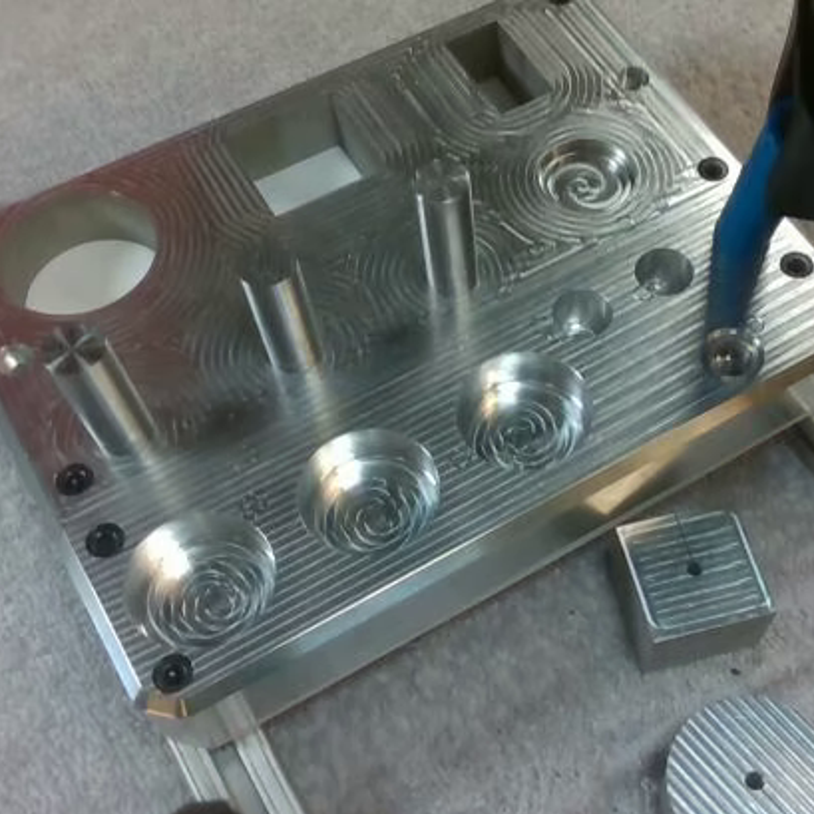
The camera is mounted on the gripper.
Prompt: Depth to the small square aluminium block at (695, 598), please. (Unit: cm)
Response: Around 36.4 cm.

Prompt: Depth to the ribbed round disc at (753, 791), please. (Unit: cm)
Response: Around 33.8 cm.

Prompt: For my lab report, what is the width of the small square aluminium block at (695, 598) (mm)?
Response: Around 43 mm.

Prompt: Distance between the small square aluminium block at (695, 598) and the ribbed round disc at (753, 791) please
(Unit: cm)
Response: Around 5.9 cm.

